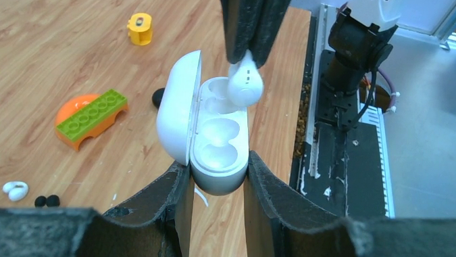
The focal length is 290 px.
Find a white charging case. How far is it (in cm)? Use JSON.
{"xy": [202, 126], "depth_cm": 12.5}
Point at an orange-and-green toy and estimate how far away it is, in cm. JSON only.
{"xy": [87, 114], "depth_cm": 40.1}
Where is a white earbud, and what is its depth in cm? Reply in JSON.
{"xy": [15, 188], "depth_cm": 34.1}
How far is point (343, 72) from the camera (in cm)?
49.1
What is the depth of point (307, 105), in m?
0.52
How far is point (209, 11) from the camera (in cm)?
66.2
